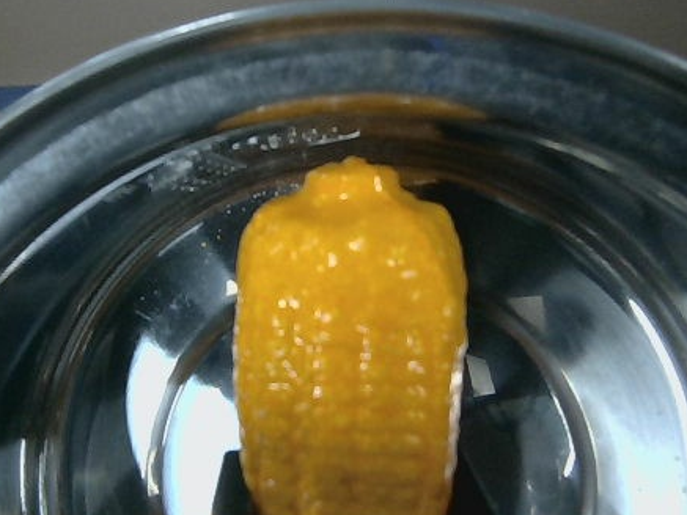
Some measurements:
Q1. How much greater is the camera distance to the surface at <5, 14> than to the surface at <168, 322>?
A1. About 0.040 m

Q2. Measure how far the surface at <98, 22> and the surface at <168, 322> are from each other.
A2. About 0.118 m

Q3. Which of the surface at <247, 346> or the surface at <640, 273> is the shorter distance from the camera?
A3. The surface at <247, 346>

Q4. Say the depth of the surface at <98, 22>.
A4. About 0.255 m

Q5. Kindly provide the distance between the surface at <632, 120> and the surface at <5, 14>.
A5. About 0.224 m

